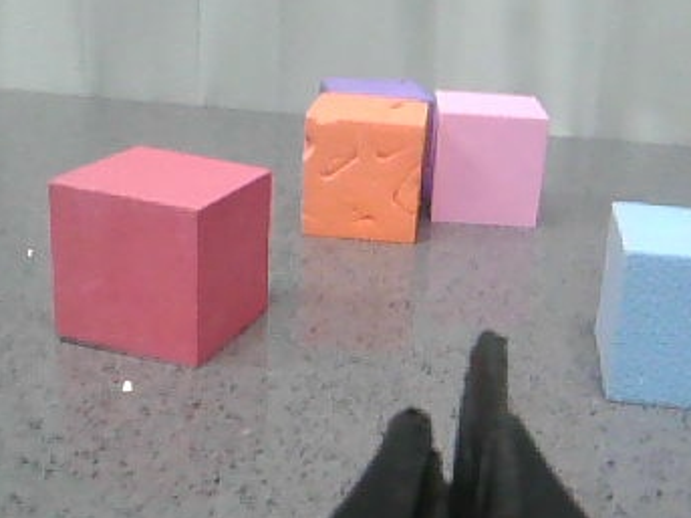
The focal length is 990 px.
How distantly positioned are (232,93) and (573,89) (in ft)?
0.879

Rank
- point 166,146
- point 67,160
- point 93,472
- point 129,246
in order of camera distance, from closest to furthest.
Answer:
1. point 93,472
2. point 129,246
3. point 67,160
4. point 166,146

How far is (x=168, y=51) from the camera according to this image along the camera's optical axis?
0.793m

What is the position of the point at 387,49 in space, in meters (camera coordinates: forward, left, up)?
(0.769, -0.033, 0.163)

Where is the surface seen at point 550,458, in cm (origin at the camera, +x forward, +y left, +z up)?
(32.0, -6.7, -6.6)

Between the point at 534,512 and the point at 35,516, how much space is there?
0.232m

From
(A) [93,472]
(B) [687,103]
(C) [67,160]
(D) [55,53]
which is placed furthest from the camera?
(D) [55,53]

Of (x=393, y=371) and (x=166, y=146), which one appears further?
(x=166, y=146)

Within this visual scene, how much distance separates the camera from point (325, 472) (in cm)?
31.1

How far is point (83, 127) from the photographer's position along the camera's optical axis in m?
0.714

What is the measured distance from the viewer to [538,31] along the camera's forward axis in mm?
748

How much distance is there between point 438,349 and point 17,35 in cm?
54.5

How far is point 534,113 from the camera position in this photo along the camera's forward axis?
1.753ft

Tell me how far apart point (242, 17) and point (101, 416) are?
1.623 ft

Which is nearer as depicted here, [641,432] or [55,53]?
[641,432]

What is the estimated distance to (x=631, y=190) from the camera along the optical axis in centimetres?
62.9

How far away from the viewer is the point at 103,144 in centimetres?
67.5

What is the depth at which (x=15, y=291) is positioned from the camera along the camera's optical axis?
43.9 centimetres

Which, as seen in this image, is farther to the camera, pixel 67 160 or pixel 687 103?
pixel 687 103

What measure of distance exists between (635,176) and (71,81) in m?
0.446

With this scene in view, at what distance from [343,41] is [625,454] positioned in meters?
0.514

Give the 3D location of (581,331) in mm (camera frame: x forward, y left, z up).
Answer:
(416, -101, -31)

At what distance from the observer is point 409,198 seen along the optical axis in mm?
505
